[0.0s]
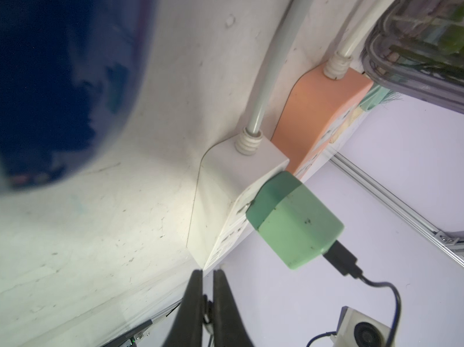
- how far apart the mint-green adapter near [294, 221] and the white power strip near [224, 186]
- 1.8 inches
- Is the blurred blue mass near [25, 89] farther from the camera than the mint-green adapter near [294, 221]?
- no
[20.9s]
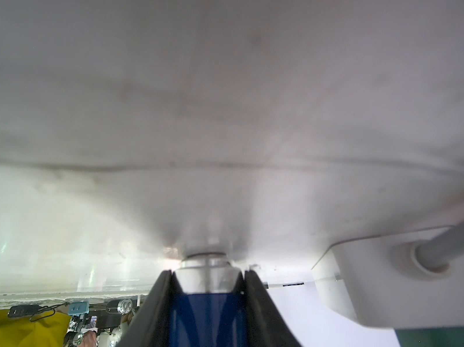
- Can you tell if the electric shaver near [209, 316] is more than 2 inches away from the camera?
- yes
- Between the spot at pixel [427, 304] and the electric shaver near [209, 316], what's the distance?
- 3.4 inches
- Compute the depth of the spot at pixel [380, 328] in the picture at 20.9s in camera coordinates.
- 3.4 inches
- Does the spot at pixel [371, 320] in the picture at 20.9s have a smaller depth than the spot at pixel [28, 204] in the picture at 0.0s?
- no
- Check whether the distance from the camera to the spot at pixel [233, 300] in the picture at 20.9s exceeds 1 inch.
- yes
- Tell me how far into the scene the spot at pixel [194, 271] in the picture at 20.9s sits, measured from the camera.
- 2.8 inches
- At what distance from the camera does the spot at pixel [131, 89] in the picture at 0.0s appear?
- 2.2 inches
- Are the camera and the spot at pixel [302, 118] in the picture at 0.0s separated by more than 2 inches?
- yes
